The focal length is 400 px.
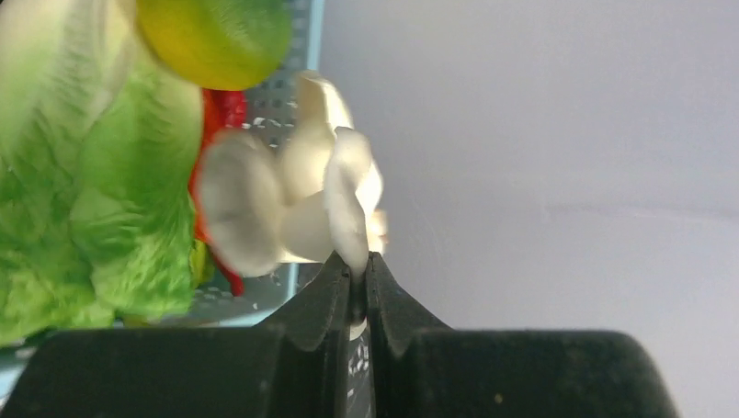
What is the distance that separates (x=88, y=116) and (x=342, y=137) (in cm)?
10.9

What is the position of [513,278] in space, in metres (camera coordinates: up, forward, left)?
(-0.078, 0.446, -0.161)

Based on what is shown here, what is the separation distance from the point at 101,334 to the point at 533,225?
1.310 feet

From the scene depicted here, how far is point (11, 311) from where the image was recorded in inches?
6.06

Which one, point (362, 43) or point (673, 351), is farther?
point (673, 351)

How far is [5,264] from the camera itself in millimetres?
154

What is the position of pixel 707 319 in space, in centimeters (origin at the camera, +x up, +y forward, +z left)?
(-10.2, 36.7, -31.4)

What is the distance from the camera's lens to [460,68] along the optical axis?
0.32 meters

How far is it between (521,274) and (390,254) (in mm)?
161

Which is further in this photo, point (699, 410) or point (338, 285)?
point (699, 410)

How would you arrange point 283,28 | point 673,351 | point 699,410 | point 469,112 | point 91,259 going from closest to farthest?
point 91,259 < point 283,28 < point 469,112 < point 673,351 < point 699,410

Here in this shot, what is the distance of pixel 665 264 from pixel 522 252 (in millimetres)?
122

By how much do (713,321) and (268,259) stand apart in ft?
1.38

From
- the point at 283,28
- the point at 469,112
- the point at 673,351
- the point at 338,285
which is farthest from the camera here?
the point at 673,351

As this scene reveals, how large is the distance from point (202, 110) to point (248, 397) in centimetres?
20.8

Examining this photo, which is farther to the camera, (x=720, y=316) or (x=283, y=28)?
(x=720, y=316)

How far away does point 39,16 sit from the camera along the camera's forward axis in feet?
0.54

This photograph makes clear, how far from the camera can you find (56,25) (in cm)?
16.7

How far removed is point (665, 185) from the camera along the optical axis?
308 mm

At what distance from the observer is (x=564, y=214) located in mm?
364

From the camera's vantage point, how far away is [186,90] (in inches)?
7.86

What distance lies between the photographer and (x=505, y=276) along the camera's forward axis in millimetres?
448

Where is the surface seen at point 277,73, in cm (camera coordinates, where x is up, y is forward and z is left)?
(10.7, 31.2, 7.3)
